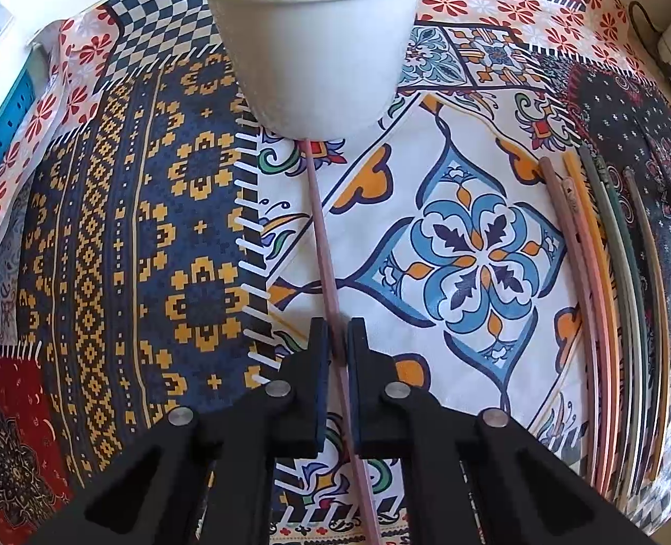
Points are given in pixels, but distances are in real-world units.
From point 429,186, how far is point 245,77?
9.7 centimetres

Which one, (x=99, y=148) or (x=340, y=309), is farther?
(x=99, y=148)

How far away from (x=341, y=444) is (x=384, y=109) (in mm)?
157

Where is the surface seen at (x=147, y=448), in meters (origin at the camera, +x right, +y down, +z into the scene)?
(-0.043, 0.041, 0.054)

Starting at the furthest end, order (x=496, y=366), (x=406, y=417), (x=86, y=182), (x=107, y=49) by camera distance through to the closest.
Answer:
(x=107, y=49), (x=86, y=182), (x=496, y=366), (x=406, y=417)

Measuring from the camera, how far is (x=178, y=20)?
0.572 ft

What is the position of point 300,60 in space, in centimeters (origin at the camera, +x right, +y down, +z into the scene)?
(-1.3, -7.3, 9.1)

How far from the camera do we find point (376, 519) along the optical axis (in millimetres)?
110

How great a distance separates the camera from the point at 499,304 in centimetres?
12.9

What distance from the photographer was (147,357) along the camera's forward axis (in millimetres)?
126

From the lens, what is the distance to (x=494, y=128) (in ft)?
0.481

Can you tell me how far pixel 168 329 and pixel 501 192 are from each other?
17.4 centimetres

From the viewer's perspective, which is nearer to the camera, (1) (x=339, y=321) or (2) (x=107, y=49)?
(1) (x=339, y=321)

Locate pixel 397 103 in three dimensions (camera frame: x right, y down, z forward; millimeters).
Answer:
(33, -90, 150)

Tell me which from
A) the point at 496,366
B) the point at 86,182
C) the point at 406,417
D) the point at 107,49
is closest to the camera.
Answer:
the point at 406,417

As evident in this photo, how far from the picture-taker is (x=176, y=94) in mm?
156

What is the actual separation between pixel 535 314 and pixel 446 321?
4.7 centimetres

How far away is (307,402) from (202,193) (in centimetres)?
11.2

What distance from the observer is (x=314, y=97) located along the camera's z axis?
11.2 cm

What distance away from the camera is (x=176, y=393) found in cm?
12.4

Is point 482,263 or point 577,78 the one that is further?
point 577,78

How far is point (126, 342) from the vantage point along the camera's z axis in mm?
127

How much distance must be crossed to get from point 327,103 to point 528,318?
0.132 m
